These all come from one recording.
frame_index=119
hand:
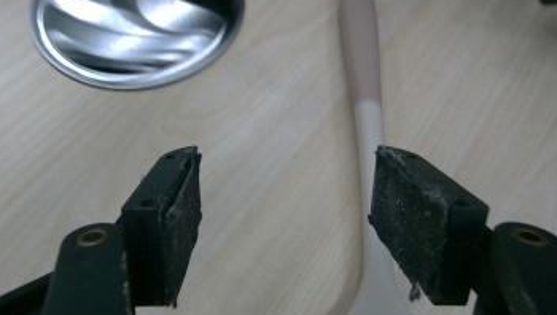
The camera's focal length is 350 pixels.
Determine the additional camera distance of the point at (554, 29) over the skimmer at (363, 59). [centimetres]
Looks like 4.1 cm.
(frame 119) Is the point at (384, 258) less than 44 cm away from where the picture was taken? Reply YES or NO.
YES
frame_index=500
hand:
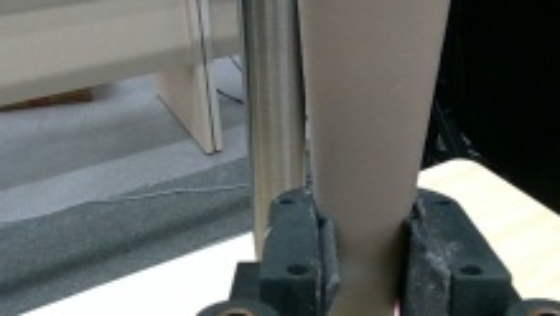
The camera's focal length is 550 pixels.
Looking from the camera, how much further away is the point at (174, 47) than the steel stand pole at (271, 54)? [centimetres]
Just about 155.5 cm.
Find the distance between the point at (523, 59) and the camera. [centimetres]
The point at (523, 59) sits about 113.8 cm away.
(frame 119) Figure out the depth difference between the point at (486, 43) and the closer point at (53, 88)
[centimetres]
It's 5.1 cm farther away.
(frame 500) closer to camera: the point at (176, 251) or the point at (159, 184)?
The point at (176, 251) is closer to the camera.
